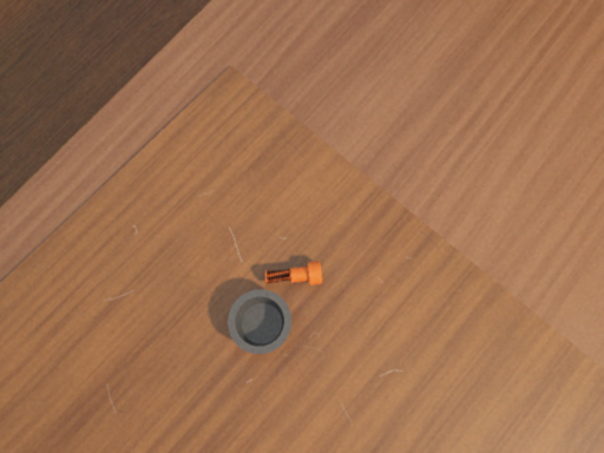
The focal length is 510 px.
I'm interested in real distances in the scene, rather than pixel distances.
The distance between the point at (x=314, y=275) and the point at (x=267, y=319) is 4.3 cm.
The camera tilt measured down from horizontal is 74 degrees.
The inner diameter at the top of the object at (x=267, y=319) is 3.1 cm.
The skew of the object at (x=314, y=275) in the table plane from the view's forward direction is 87 degrees.
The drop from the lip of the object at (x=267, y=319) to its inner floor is 1.5 cm.
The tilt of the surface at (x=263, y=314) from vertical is 90 degrees.
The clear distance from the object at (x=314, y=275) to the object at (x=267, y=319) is 0.6 cm.
